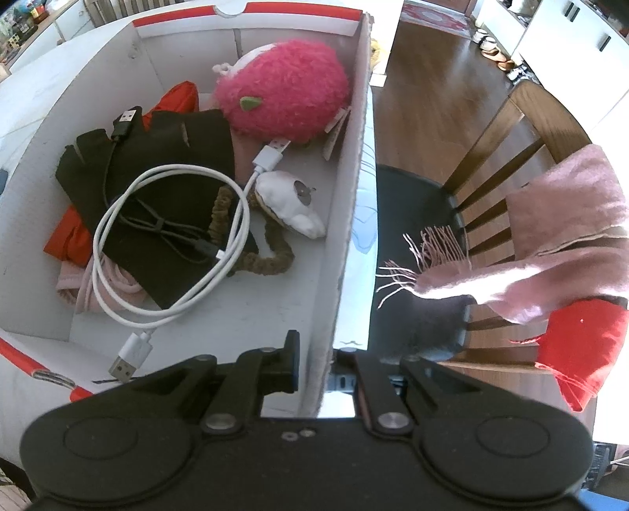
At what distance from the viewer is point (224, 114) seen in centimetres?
17.7

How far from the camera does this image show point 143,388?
0.066 m

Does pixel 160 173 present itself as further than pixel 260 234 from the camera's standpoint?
No

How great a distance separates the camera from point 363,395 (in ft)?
0.229

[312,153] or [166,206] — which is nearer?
[166,206]

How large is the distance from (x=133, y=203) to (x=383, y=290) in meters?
0.446

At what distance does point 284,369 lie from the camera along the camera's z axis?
93mm

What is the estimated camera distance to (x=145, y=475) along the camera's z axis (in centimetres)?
3.5

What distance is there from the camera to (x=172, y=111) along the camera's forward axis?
0.627 ft

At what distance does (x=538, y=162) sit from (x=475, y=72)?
31.02 inches

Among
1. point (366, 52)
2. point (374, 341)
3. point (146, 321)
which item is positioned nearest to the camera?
point (366, 52)

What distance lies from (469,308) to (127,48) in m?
0.669

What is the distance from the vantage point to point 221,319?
19.7cm

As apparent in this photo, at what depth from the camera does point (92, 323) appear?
189 mm

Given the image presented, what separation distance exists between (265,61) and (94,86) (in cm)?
15.2

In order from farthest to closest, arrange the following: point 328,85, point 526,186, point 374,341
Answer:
point 374,341 → point 526,186 → point 328,85

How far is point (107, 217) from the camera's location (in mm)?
156

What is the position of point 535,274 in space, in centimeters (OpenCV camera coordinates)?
(31.8, 0.7, 32.0)

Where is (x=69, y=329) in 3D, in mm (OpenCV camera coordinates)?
(-205, 51, 186)

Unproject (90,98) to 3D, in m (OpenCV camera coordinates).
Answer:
(-0.179, -0.140, 0.158)

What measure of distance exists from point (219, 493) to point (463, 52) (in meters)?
2.469

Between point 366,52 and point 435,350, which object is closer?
point 366,52

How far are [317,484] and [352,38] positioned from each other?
0.255 meters
